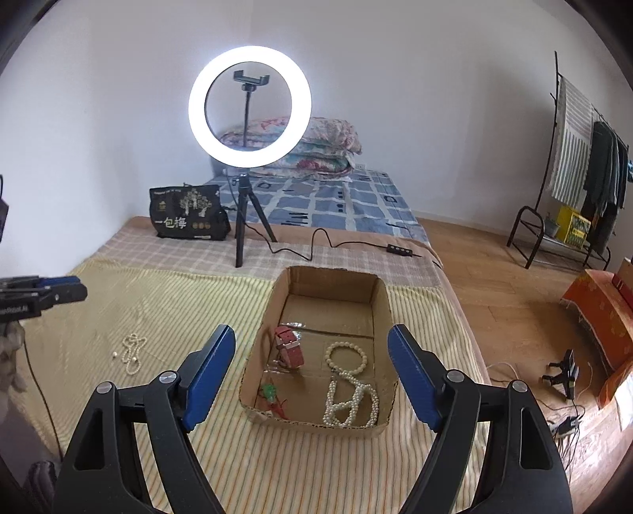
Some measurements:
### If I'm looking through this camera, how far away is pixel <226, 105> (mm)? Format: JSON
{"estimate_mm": 1197}

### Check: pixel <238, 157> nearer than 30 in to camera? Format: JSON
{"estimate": true}

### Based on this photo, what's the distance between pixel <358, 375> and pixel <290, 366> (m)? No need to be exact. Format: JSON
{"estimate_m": 0.10}

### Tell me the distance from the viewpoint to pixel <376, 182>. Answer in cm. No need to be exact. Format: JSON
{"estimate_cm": 129}

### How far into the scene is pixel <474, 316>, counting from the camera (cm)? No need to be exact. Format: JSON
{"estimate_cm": 86}

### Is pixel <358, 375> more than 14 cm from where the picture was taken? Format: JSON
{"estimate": true}

